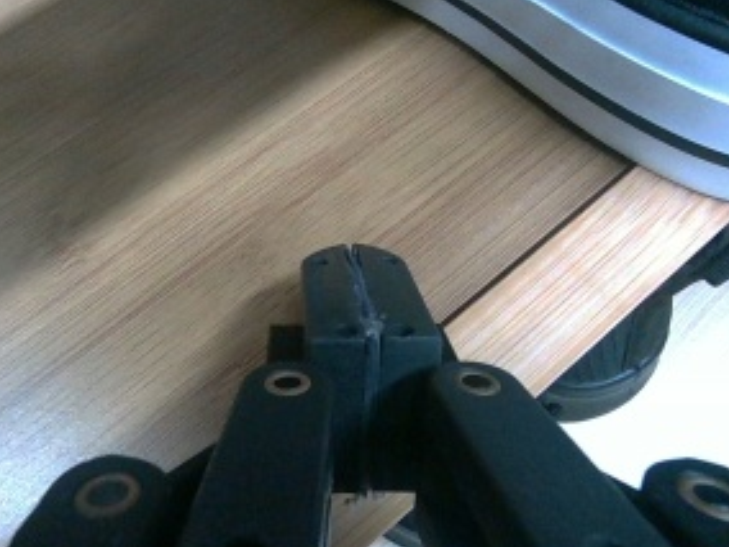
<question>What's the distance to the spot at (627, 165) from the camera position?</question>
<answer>Around 12.7 cm.</answer>
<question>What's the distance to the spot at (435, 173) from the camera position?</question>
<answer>Around 12.7 cm.</answer>
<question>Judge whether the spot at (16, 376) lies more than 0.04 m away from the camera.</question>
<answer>Yes.</answer>
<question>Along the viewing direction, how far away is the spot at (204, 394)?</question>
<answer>Around 10.6 cm.</answer>
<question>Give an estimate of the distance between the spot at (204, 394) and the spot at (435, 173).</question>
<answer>Around 6.9 cm.</answer>
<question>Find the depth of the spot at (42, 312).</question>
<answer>Around 11.3 cm.</answer>
